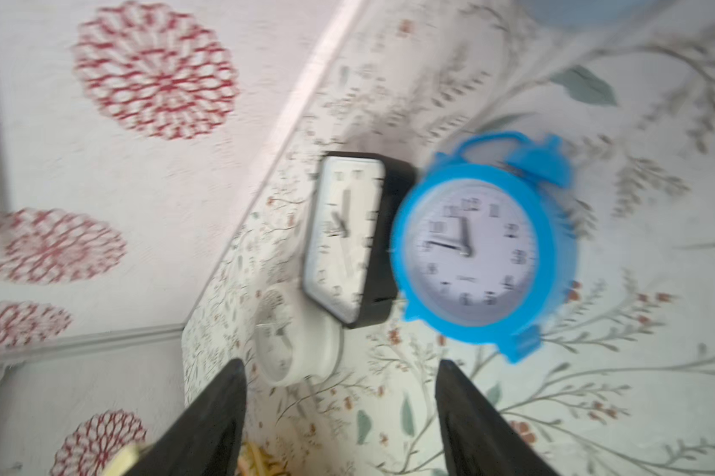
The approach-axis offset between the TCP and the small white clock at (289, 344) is 158 mm.
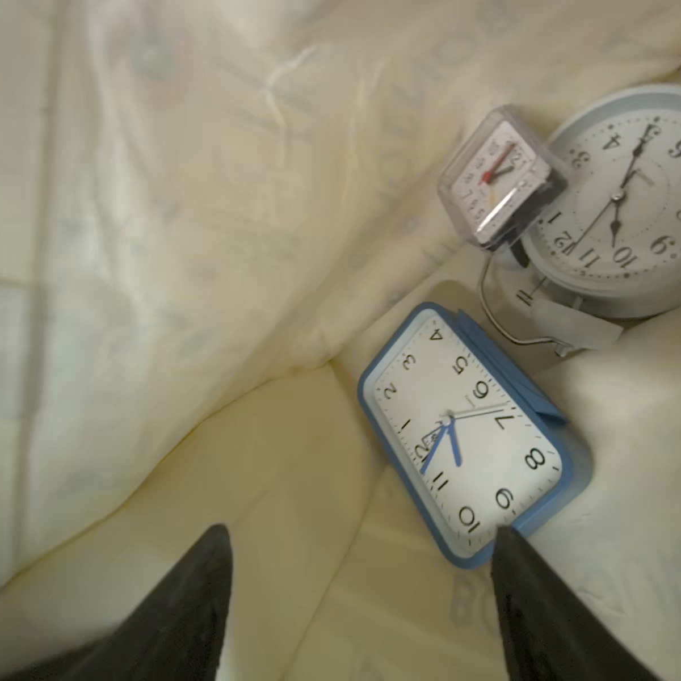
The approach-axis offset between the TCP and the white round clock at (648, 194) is 148 mm.
